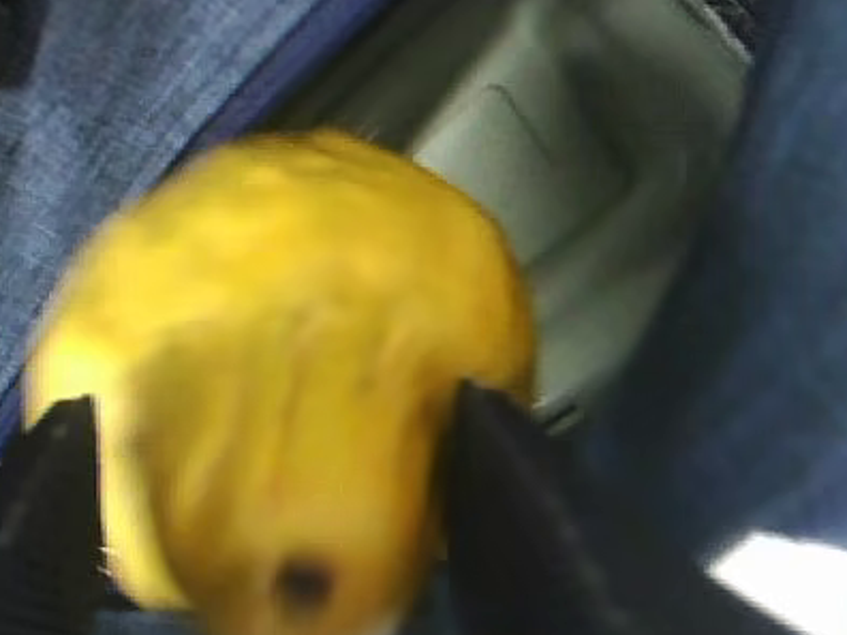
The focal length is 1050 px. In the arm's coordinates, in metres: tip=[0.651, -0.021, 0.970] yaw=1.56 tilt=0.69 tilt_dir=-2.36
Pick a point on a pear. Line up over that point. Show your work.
Pear: pixel (287, 394)
Spot straight below the gripper: (270, 467)
Offset right in the picture: about 0.009 m
Offset up in the picture: about 0.010 m
Picture right, in the arm's axes = (cos(yaw), sin(yaw)) = (cos(1.56), sin(1.56)) = (0.011, 1.000)
Picture up, in the arm's axes = (-sin(yaw), cos(yaw)) = (-1.000, 0.011)
Move = offset right * picture right + offset up * picture up = 0.009 * (0.011, 1.000) + 0.010 * (-1.000, 0.011) = (-0.010, 0.009) m
Goal = tip + move = (0.651, -0.021) + (-0.010, 0.009) = (0.641, -0.012) m
Length of the move = sqrt((-0.010)^2 + 0.009^2) = 0.013 m
Lined up to begin with (within 0.02 m)? 0.013 < 0.02, so yes
